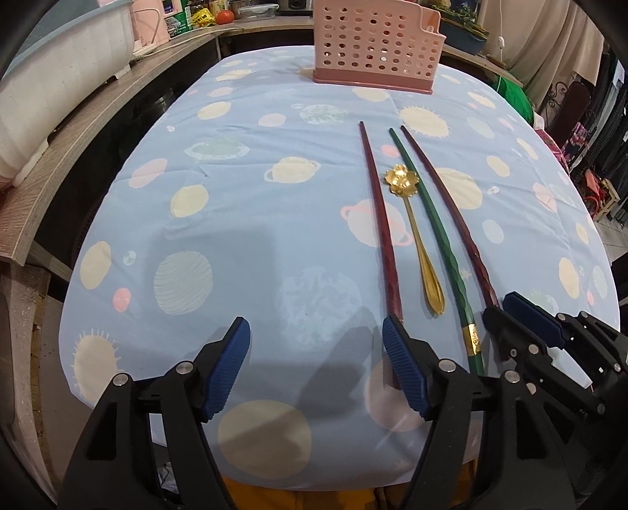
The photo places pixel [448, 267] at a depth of 14.7 cm.
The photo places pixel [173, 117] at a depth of 24.8 cm.
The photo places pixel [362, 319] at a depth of 13.4 cm.
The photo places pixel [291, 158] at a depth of 19.6 cm.
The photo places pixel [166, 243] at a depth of 15.7 cm.
